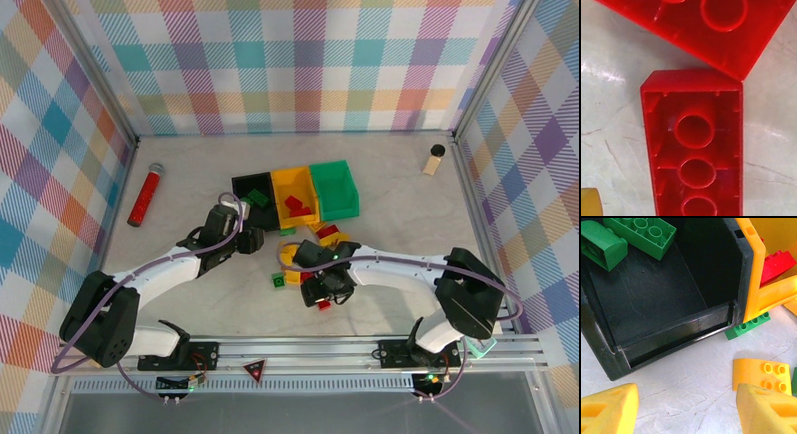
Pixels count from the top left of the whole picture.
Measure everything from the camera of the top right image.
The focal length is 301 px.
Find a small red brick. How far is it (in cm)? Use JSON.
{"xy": [692, 158], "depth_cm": 10.2}
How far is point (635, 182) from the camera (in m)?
0.13
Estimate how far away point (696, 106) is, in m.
0.10
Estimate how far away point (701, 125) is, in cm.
10.4
